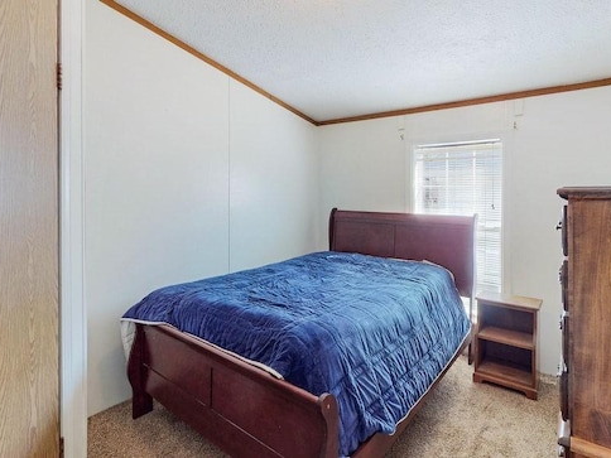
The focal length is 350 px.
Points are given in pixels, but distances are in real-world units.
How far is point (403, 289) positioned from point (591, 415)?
1.43 metres

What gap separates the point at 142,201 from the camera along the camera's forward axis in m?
2.62

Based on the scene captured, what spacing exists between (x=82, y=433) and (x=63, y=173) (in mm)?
1074

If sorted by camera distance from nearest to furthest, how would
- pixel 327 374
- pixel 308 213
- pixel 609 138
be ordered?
1. pixel 327 374
2. pixel 609 138
3. pixel 308 213

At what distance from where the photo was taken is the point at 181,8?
7.81ft

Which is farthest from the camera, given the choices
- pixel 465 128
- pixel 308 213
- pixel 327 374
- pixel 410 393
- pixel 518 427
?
pixel 308 213

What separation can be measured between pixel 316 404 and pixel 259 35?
96.0 inches

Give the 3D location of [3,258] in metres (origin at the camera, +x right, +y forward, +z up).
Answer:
(-1.01, 1.25, -0.10)

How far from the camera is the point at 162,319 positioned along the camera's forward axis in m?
2.09

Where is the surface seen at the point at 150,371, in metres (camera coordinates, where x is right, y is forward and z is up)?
(-0.92, 2.17, -0.85)

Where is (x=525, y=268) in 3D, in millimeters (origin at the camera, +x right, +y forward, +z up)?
(1892, 2934, -335)

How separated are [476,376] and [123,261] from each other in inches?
108

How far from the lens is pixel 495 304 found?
8.75 ft

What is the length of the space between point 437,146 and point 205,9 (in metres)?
2.33

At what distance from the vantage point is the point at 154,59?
265 centimetres

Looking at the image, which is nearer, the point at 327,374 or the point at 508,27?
the point at 327,374

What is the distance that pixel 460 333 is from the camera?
2.55m

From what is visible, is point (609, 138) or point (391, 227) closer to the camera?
point (609, 138)

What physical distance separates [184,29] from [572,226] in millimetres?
2736

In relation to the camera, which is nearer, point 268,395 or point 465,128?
point 268,395

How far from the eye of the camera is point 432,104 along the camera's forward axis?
3.38m

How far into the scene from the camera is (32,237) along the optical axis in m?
1.34

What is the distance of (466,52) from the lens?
2.42 m
